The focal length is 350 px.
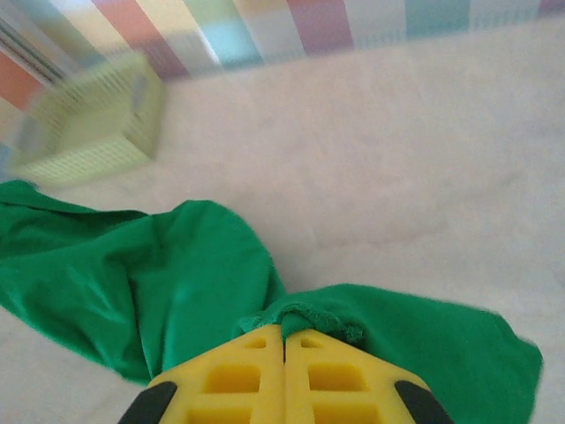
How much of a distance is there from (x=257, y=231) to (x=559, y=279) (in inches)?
13.49

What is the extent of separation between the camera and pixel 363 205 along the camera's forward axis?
0.446 metres

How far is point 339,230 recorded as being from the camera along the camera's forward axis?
44.3cm

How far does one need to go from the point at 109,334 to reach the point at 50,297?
62 millimetres

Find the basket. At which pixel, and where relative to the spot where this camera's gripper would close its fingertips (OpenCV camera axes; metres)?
[88,124], offset (-0.421, -0.232, 0.668)

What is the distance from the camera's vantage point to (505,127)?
1.377 feet

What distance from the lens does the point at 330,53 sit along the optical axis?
58.7 centimetres

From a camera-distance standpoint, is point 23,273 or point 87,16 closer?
point 23,273

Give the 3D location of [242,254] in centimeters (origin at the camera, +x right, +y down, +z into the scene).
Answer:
(-3.7, 4.2, 35.2)

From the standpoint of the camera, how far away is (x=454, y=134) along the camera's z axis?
0.441 metres

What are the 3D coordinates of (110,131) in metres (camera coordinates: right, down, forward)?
(-0.349, -0.171, 0.718)

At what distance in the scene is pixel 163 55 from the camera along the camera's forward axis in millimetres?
701

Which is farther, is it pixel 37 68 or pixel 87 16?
pixel 37 68

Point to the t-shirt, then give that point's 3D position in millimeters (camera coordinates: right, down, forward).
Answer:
(305, 315), at (7, 26, 87)

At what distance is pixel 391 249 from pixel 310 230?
0.106 metres

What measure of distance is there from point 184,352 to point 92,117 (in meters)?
0.661

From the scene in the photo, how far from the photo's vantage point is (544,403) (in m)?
0.303

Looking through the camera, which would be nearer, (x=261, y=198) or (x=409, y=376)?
(x=409, y=376)

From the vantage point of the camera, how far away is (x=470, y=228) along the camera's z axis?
38.7 centimetres
